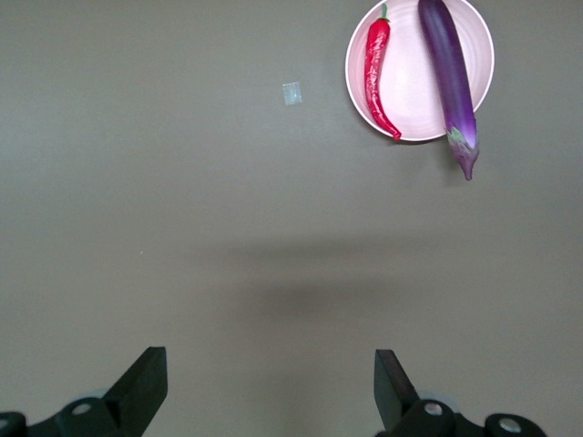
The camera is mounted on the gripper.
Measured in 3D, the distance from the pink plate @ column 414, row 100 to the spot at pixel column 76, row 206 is 21.7 inches.
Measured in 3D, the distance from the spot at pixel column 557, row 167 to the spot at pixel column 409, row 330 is 12.7 inches.
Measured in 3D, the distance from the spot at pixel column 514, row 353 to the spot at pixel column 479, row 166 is 11.9 inches.
